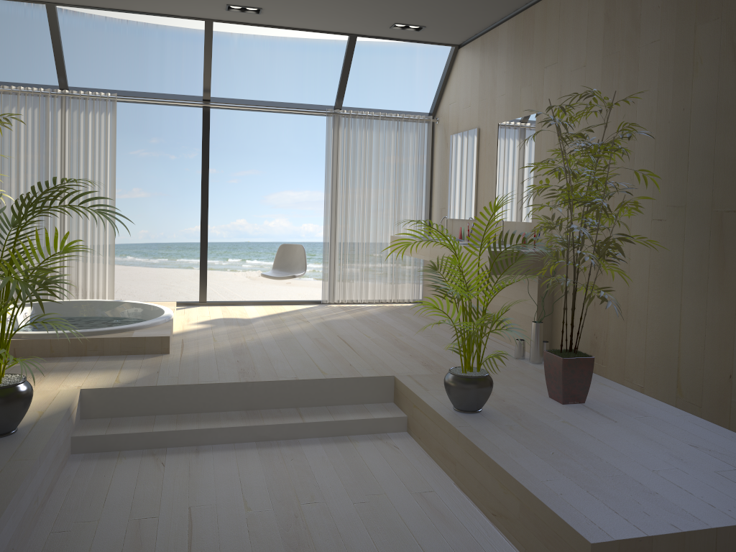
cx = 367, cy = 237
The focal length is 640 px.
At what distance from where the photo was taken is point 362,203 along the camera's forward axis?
22.7 ft

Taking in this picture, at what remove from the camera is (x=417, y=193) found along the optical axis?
23.0ft

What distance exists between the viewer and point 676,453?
2.82m

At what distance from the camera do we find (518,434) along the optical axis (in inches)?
119

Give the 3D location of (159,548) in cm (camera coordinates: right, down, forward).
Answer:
(-79, 118, 241)

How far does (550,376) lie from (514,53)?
2.95 m

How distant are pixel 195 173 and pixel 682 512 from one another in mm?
15426

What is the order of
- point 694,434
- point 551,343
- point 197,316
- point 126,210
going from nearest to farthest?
point 694,434 < point 551,343 < point 197,316 < point 126,210

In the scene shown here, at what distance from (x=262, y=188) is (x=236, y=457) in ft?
45.6

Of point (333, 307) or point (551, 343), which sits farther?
point (333, 307)

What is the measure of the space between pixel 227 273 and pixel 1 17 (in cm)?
775

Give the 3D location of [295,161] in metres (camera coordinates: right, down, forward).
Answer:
(-1.94, -2.03, 16.91)

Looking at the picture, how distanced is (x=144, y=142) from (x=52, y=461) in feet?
46.4

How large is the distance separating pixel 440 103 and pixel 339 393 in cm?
404

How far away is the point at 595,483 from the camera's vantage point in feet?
8.16

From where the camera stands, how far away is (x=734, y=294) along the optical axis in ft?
10.4

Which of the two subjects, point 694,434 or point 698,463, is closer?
point 698,463

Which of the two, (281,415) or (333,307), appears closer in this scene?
(281,415)

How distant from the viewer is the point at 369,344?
4.94 metres

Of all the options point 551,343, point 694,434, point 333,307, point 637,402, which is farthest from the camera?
point 333,307

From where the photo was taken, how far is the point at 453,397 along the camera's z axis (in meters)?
3.28

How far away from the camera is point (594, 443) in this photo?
2920 mm

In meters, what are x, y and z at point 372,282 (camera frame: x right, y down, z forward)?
(0.05, 0.48, 6.97)
